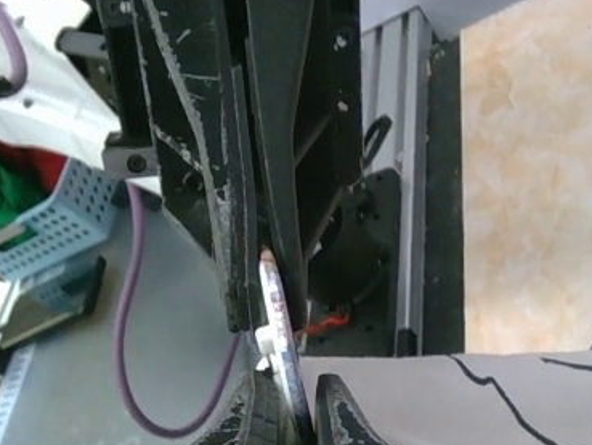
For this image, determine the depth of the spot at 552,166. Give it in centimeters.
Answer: Depth: 47.8 cm.
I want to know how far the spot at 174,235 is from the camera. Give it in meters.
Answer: Depth: 0.718 m.
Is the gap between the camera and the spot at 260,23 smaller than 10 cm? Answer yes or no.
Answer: no
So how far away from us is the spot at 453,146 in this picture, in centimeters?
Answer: I'd estimate 56.8 cm.
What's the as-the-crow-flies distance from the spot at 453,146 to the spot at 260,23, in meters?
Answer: They're about 0.429 m apart.
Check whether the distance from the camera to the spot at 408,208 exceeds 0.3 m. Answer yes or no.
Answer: yes
